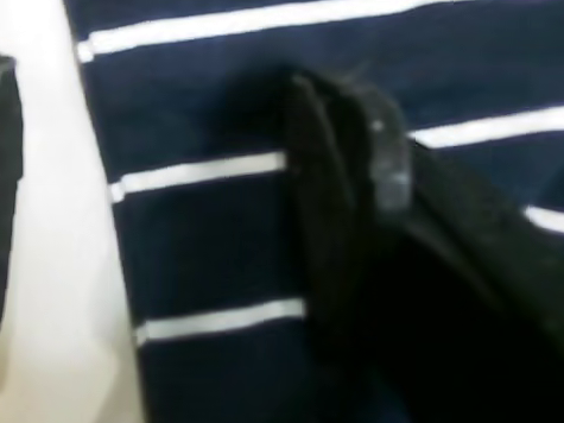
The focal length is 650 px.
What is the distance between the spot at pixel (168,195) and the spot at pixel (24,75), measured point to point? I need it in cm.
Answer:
3.9 cm
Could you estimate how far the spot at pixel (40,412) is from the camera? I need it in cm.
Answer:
12.8 cm
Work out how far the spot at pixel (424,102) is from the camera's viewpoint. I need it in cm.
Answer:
12.6 cm
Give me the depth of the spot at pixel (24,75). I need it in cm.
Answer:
12.2 cm
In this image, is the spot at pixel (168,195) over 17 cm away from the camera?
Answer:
Nope
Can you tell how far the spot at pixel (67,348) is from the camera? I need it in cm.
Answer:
12.8 cm
